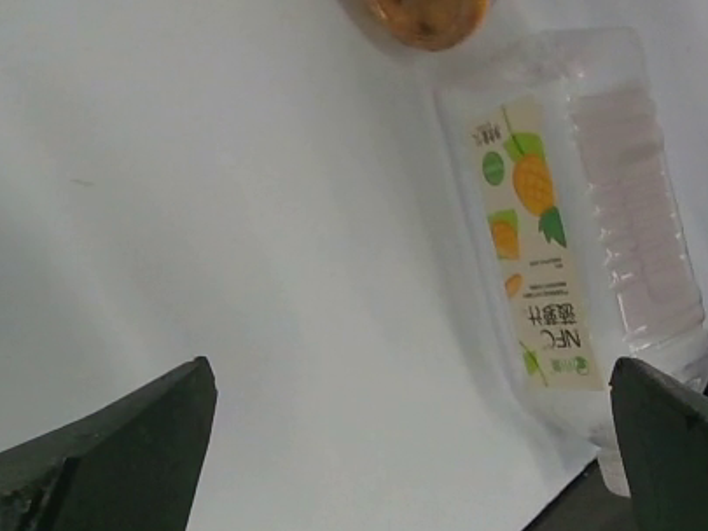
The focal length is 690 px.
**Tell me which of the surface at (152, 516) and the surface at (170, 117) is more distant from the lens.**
the surface at (170, 117)

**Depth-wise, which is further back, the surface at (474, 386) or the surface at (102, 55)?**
the surface at (474, 386)

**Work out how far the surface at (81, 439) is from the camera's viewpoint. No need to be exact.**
10 cm

